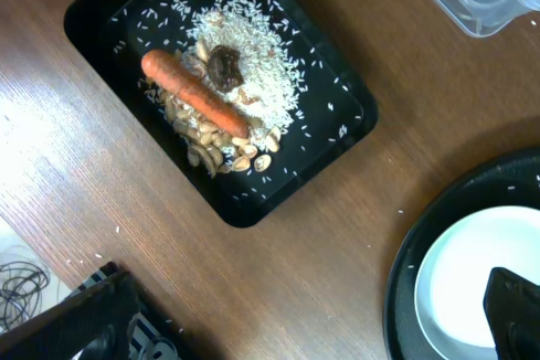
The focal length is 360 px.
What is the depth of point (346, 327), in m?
0.399
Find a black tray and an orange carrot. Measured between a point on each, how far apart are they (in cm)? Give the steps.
Black tray: at (98, 24), depth ≈ 36.4 cm
Orange carrot: at (162, 69), depth ≈ 33.8 cm
Difference across the image ≈ 9.3 cm
Depth difference = 36.4 - 33.8 = 2.6 cm
Distance = sqrt(difference across the image^2 + depth difference^2) = sqrt(9.3^2 + 2.6^2) = 9.7 cm
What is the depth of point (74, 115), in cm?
38.0
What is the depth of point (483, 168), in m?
0.367
